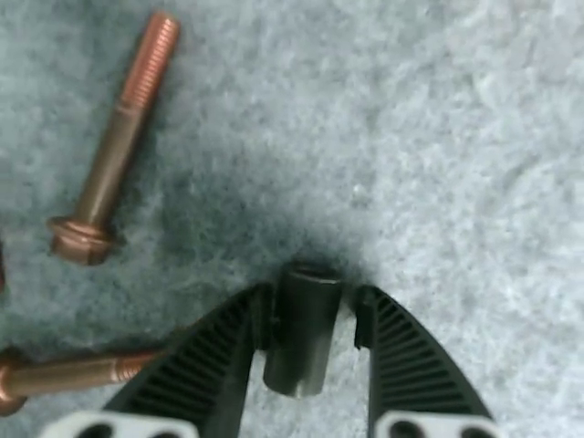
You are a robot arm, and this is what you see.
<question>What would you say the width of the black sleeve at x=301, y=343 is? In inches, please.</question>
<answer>Something like 0.6 inches.</answer>
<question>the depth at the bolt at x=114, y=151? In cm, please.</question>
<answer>The bolt at x=114, y=151 sits about 11.4 centimetres away.</answer>
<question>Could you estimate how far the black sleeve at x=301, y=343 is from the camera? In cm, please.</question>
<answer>I'd say 10.6 centimetres.</answer>
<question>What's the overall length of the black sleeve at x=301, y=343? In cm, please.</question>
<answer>Around 3.4 centimetres long.</answer>
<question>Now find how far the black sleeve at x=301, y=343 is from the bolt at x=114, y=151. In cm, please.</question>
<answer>About 7.3 centimetres apart.</answer>
